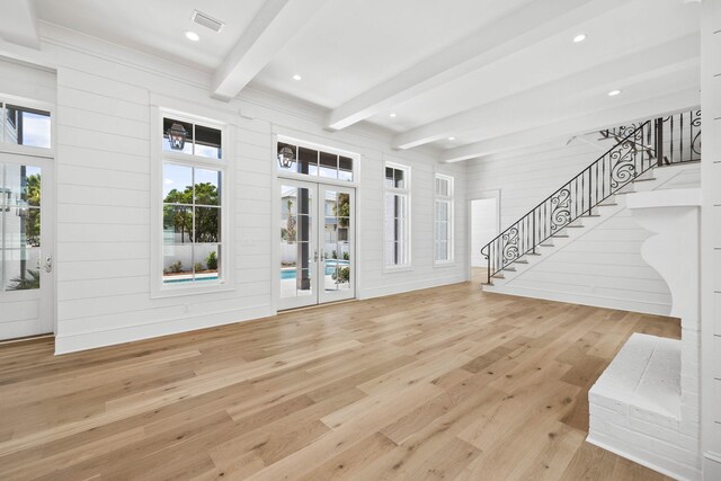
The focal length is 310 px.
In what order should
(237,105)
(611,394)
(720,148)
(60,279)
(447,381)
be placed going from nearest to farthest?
(720,148), (611,394), (447,381), (60,279), (237,105)

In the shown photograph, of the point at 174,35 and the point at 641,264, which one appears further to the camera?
the point at 641,264

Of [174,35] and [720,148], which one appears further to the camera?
[174,35]

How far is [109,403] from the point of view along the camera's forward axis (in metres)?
2.25

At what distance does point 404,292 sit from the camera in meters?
6.66

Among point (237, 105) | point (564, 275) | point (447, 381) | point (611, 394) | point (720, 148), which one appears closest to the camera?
point (720, 148)

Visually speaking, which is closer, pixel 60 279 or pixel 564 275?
pixel 60 279

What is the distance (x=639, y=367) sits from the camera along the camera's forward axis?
211cm

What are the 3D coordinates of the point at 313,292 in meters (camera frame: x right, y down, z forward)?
(-0.82, 0.91, 5.37)

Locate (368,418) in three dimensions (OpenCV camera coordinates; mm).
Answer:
(56, 1183, 2041)

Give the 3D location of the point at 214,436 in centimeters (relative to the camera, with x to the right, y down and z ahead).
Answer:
(-89, 119, 187)

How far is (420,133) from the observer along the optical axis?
600 cm

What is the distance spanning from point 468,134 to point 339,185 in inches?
111

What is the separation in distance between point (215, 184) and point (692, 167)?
6.88m

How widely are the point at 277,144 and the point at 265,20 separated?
2193 mm

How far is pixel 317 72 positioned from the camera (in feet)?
13.3

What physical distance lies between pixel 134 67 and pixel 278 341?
3.61 metres

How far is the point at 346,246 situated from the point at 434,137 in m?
2.65

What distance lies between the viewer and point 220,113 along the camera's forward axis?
13.8ft

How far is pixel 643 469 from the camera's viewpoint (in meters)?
1.60

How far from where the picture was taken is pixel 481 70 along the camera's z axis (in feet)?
13.0

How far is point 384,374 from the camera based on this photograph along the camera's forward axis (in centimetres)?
269

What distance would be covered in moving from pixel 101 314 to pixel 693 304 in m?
4.89
